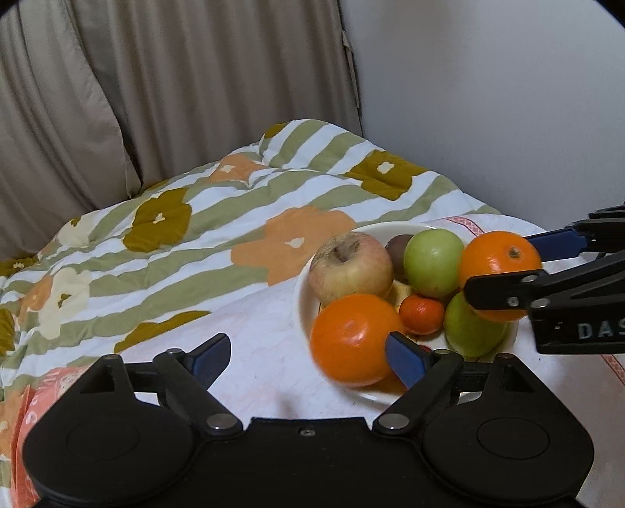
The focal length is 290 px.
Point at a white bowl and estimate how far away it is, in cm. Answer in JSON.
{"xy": [307, 304], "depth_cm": 26.0}
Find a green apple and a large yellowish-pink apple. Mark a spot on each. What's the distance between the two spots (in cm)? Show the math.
Green apple: at (433, 253), depth: about 21.2 cm
Large yellowish-pink apple: at (352, 263), depth: about 22.9 cm
Gap across the image: about 6.2 cm
Depth gap = 22.9 - 21.2 = 1.7 cm
Straight-line distance = sqrt(gap across the image^2 + depth gap^2) = sqrt(6.2^2 + 1.7^2) = 6.4 cm
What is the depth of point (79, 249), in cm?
83.8
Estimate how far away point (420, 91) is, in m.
0.852
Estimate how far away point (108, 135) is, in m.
0.781
